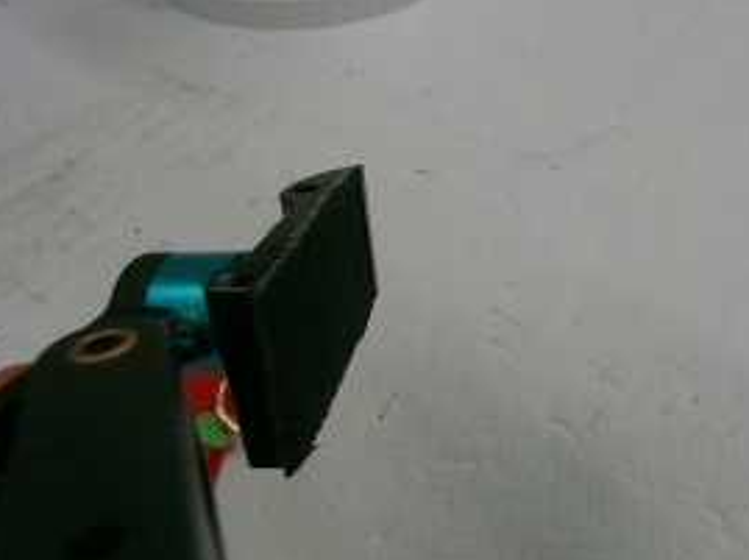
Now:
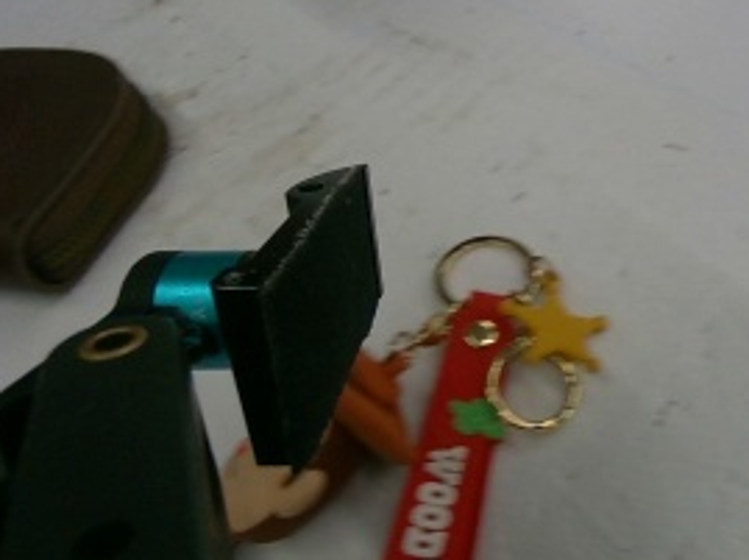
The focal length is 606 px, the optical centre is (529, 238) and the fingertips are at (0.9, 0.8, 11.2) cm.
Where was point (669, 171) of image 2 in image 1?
[416, 193]
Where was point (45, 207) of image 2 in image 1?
out of view
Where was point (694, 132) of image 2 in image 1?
[443, 158]
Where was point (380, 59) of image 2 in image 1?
[146, 105]
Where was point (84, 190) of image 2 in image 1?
out of view
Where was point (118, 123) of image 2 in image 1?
out of view
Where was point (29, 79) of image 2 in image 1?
out of view
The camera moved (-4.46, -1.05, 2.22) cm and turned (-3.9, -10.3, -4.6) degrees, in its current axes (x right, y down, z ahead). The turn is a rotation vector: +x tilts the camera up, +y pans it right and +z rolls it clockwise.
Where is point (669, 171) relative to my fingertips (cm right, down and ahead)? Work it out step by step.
In image 1: (416, 193)
Lens distortion: small
Without the rotation = (416, 193) rotated by (3.9, 10.3, 4.6) degrees = (531, 148)
Disparity in x = 531 - 669 = -138 px
Pixels from centre = 531 - 529 = 2 px
Depth = (focal length · move right - pixels from centre · move ahead) / disparity = (606 · (-4.46) - 2 · 2.22) / (-138) = (-2702.76 - 4.44) / (-138) = -2707.2 / (-138) = 19.6 cm
Right of the camera = (x - centre x) · depth / focal length = (669 - 529) · 19.6 / 606 = 4.5 cm
Down from the camera = (y - centre y) · depth / focal length = (171 - 238) · 19.6 / 606 = -2.2 cm
Offset = (right, down, depth) - fingertips = (4.5, -2.2, 19.6) - (0.9, 0.8, 11.2) = (3.6, -3.0, 8.4) cm
Between the fingers? no
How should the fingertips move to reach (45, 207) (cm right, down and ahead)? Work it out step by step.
In image 1: out of view, so can't triangulate
Depth ≈ 17.1 cm
Right of the camera = (x - centre x) · depth / focal length = (45 - 529) · 17.1 / 606 = -13.7 cm
Down from the camera = (y - centre y) · depth / focal length = (207 - 238) · 17.1 / 606 = -0.9 cm
Offset = (right, down, depth) - fingertips = (-13.7, -0.9, 17.1) - (0.9, 0.8, 11.2) = (-14.6, -1.7, 5.9) cm
Between the fingers? no
